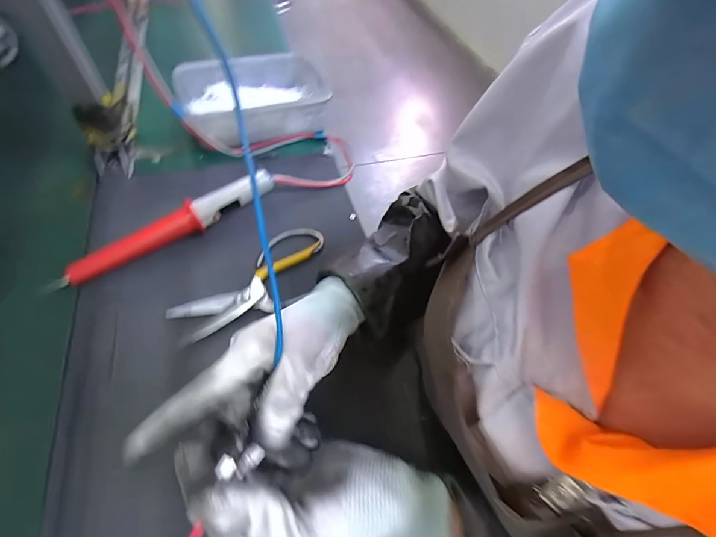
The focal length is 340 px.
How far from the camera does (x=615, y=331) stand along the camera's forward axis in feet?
0.51

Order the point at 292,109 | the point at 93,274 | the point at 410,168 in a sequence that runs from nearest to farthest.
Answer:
the point at 93,274
the point at 292,109
the point at 410,168

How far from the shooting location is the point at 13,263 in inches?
18.44

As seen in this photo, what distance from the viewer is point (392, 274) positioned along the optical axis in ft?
1.00

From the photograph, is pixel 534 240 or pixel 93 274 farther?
pixel 93 274

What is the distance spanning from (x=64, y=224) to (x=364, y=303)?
0.46 metres

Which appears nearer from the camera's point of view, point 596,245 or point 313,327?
point 596,245

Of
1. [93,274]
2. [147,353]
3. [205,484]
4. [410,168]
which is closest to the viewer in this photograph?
[205,484]

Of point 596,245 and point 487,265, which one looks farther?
point 487,265

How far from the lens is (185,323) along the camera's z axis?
36.9cm

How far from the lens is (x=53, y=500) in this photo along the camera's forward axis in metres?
0.27

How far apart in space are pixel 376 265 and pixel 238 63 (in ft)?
1.61

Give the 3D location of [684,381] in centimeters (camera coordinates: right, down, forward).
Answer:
(13.5, 4.7, 14.3)

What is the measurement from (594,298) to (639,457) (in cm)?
6.5

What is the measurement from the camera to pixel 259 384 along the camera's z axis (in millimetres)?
233

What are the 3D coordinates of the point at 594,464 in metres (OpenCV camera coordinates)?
(0.098, 0.081, 0.143)

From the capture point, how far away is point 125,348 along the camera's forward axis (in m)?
0.33

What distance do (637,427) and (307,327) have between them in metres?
0.19

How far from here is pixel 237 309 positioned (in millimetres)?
380

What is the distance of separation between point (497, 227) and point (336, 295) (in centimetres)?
13.4

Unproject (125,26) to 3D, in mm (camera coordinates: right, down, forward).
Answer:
(-297, -310, 441)

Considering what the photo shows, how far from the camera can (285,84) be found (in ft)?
2.10

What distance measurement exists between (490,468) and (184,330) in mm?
310
